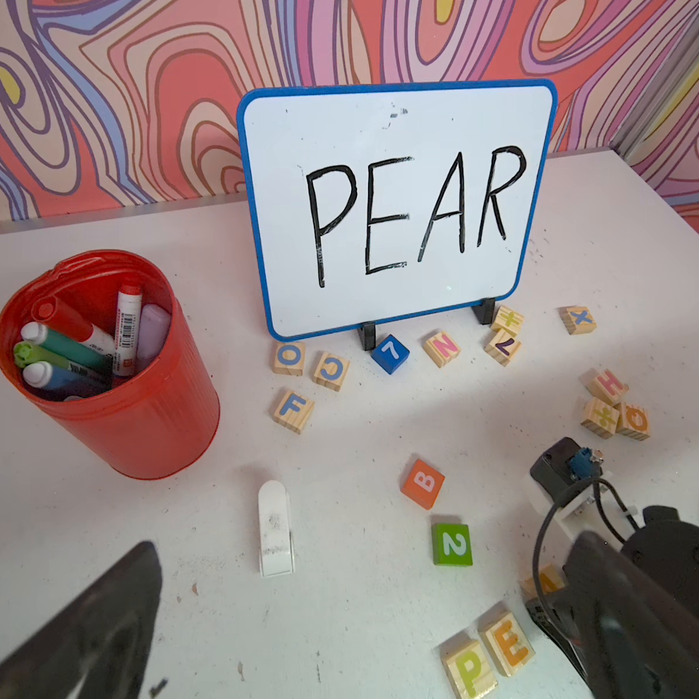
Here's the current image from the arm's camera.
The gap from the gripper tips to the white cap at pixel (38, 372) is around 9.4 inches.
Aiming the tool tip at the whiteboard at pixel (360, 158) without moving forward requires 0.4 inches right and 2.7 inches up.
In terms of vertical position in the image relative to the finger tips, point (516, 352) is further up.
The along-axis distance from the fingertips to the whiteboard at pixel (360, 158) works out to 12.4 inches.
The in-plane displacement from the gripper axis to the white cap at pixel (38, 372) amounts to 7.4 inches left and 1.3 inches down.
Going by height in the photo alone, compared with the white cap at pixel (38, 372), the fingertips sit lower.
